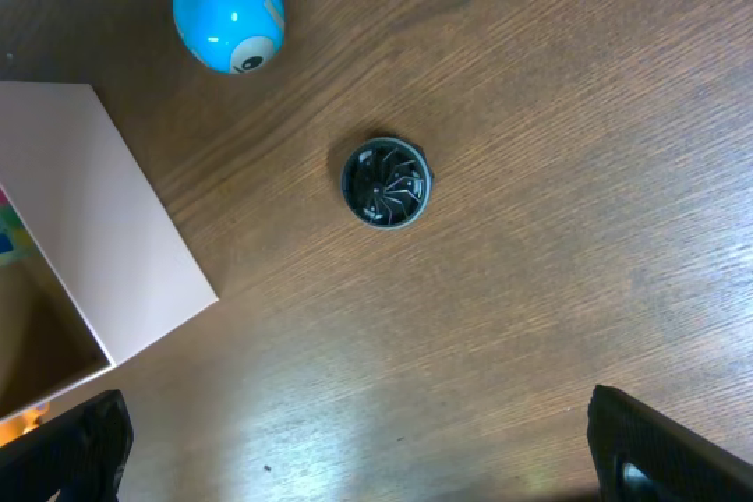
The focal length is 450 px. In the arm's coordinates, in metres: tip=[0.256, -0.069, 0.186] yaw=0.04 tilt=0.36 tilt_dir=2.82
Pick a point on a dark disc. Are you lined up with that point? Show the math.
Dark disc: at (386, 181)
Where the gripper would land: (458, 215)
Offset right in the image ~ -0.038 m
Offset up in the image ~ 0.023 m
Image right, in the arm's axes = (cos(yaw), sin(yaw)) = (cos(0.04), sin(0.04)) = (0.999, 0.040)
Image up, in the arm's axes = (-sin(yaw), cos(yaw)) = (-0.040, 0.999)
Move = offset right * image right + offset up * image up = -0.038 * (0.999, 0.040) + 0.023 * (-0.040, 0.999) = (-0.039, 0.021) m
Target = tip + move = (0.256, -0.069) + (-0.039, 0.021) = (0.217, -0.048) m
Length of the move = sqrt((-0.039)**2 + 0.021**2) = 0.044 m
Lined up (within 0.02 m)? 0.044 >= 0.02, so no
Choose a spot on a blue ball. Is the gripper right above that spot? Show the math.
Blue ball: at (229, 28)
Where the gripper would land: (458, 215)
Offset right in the image ~ -0.115 m
Offset up in the image ~ 0.101 m
Image right, in the arm's axes = (cos(yaw), sin(yaw)) = (cos(0.04), sin(0.04)) = (0.999, 0.040)
Image up, in the arm's axes = (-sin(yaw), cos(yaw)) = (-0.040, 0.999)
Move = offset right * image right + offset up * image up = -0.115 * (0.999, 0.040) + 0.101 * (-0.040, 0.999) = (-0.119, 0.096) m
Target = tip + move = (0.256, -0.069) + (-0.119, 0.096) = (0.137, 0.027) m
Length of the move = sqrt((-0.119)**2 + 0.096**2) = 0.153 m
Lined up (within 0.02 m)? 0.153 >= 0.02, so no
